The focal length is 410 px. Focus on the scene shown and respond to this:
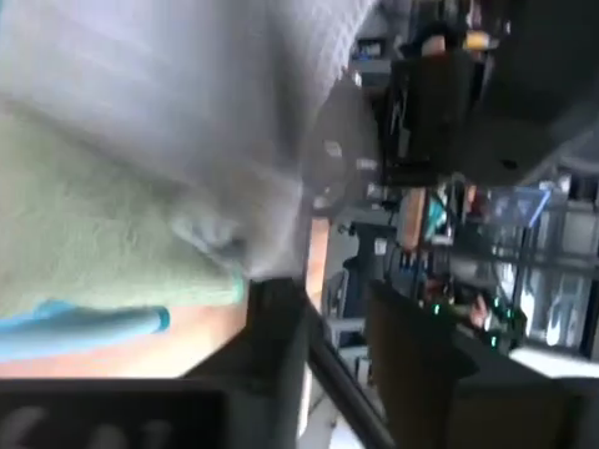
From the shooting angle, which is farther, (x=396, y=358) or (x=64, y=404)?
(x=396, y=358)

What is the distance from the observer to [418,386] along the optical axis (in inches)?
2.53

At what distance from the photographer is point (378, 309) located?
8.5 cm

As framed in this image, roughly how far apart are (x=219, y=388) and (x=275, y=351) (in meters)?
0.033

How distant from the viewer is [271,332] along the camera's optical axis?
0.241 feet

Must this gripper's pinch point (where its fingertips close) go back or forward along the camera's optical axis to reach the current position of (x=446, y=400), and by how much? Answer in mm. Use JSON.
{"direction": "back", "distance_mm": 54}

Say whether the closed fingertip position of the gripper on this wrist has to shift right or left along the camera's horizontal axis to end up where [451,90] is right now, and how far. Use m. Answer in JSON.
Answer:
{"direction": "right", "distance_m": 0.083}

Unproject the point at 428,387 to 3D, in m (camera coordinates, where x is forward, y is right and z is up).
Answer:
(0.061, 0.019, -0.025)

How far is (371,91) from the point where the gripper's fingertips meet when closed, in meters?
0.201

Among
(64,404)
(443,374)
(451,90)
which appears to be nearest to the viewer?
(64,404)

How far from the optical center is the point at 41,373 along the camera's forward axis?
15.6 centimetres

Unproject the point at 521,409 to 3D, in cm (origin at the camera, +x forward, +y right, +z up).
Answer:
(4.0, 2.2, -1.8)

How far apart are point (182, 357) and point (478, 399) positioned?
0.225m

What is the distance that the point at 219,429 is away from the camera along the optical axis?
0.117 ft

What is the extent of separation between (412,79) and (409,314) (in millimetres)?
215

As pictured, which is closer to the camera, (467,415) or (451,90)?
(467,415)

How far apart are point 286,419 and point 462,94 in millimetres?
238

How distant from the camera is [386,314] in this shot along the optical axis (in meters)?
0.082

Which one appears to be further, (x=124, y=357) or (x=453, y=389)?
(x=124, y=357)

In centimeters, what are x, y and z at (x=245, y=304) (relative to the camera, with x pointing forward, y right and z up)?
(30.8, -4.2, -6.2)

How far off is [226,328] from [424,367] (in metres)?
0.243

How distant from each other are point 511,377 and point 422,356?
13 mm

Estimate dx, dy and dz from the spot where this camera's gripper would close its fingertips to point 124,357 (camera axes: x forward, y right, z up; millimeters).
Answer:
(88, -96, -46)

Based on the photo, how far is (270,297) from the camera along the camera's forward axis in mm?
320

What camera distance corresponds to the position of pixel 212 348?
273mm

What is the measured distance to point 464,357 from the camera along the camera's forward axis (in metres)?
0.064

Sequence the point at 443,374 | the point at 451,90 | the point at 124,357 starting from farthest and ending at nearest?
the point at 451,90 > the point at 124,357 > the point at 443,374
